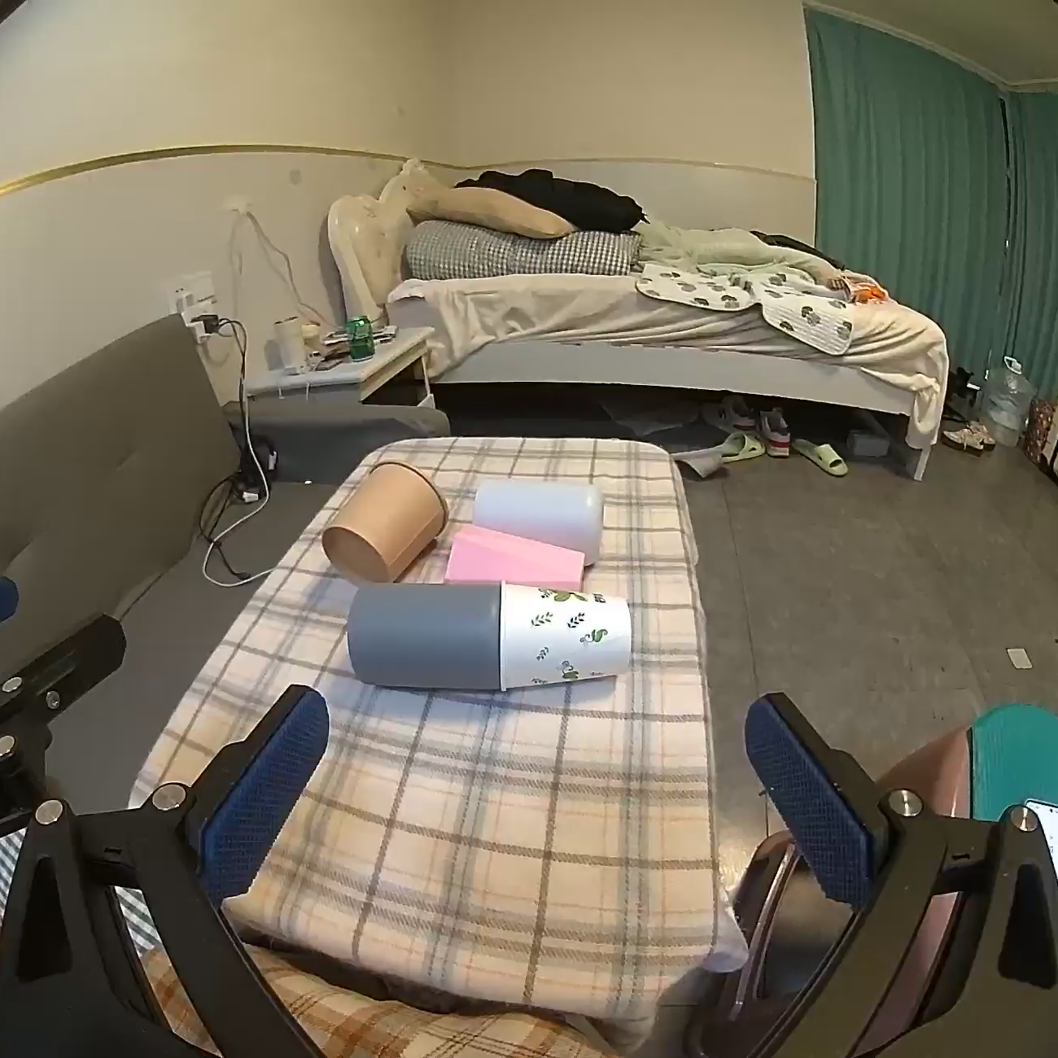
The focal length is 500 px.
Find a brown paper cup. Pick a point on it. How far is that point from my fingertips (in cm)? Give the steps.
Where the fingertips would meet: at (543, 684), depth ≈ 12.9 cm
Brown paper cup: at (397, 512), depth ≈ 40.5 cm
Ahead = object depth - fingertip depth = 40.5 - 12.9 = 27.6 cm
Right of the fingertips ≈ -11.9 cm
Down from the fingertips ≈ -6.5 cm
Straight-line distance = sqrt(ahead^2 + right^2 + down^2) = sqrt(27.6^2 + (-11.9)^2 + (-6.5)^2) = 30.8 cm
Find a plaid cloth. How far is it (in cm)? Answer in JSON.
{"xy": [442, 247], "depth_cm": 158.0}
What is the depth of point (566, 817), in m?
0.26
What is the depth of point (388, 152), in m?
1.61
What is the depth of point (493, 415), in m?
1.95
